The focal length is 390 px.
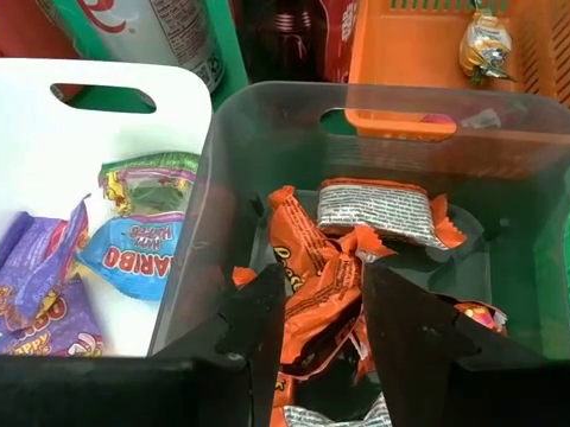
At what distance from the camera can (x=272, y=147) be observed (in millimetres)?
183

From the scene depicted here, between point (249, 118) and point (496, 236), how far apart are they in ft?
0.45

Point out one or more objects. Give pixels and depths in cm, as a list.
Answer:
- grey bin (558, 237): 15.0 cm

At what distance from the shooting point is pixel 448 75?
247 mm

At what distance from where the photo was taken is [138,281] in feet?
0.63

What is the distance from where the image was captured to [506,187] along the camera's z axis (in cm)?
17.9

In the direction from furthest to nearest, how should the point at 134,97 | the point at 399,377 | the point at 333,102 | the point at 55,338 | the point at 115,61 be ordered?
1. the point at 134,97
2. the point at 115,61
3. the point at 55,338
4. the point at 333,102
5. the point at 399,377

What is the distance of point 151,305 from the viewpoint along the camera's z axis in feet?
0.64

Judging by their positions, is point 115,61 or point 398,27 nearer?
point 115,61

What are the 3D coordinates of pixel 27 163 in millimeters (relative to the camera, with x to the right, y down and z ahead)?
(-147, -29, 215)

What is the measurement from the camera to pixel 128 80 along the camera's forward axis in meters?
0.17

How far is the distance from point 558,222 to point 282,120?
117 mm

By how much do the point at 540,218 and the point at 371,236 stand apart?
0.07 metres

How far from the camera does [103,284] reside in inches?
7.95

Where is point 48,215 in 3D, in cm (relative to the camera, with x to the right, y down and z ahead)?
(-14.1, 0.1, 22.4)

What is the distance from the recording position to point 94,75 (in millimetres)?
176

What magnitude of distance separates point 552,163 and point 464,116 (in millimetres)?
37

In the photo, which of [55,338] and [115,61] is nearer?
[55,338]
